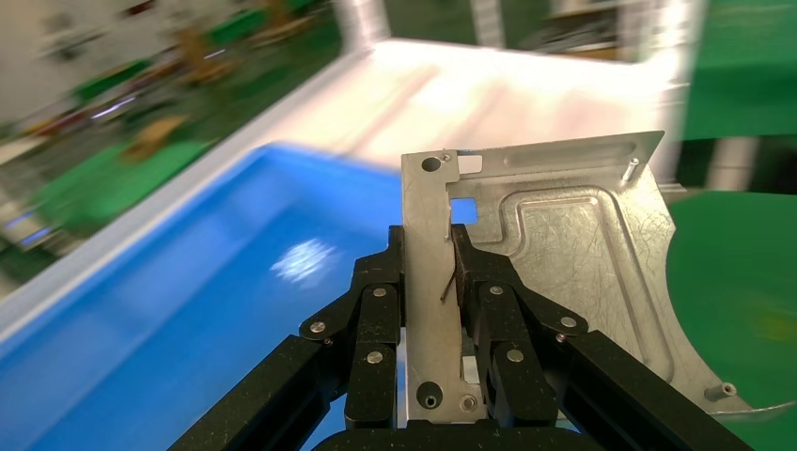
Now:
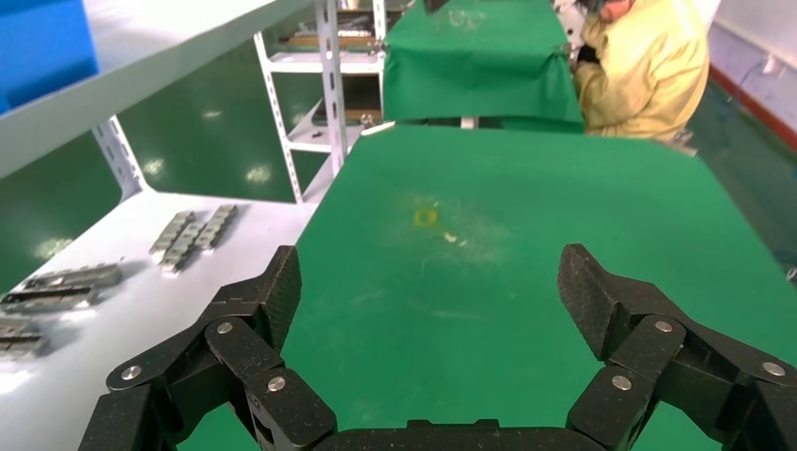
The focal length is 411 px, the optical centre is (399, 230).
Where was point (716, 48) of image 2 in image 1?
out of view
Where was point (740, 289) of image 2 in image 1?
out of view
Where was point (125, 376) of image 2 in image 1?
on the gripper
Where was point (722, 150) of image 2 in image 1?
out of view
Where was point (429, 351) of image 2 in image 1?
out of view
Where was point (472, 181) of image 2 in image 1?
out of view
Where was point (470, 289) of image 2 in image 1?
out of view
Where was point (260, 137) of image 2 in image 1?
hidden
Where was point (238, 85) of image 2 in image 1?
hidden
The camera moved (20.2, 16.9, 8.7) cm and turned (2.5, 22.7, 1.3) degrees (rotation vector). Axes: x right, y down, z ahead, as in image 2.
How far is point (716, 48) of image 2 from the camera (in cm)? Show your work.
Match in image 1: out of view, so can't triangulate
Estimated depth ≈ 368.3 cm
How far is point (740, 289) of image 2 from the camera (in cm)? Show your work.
Match in image 1: out of view, so can't triangulate
Estimated depth ≈ 47.3 cm
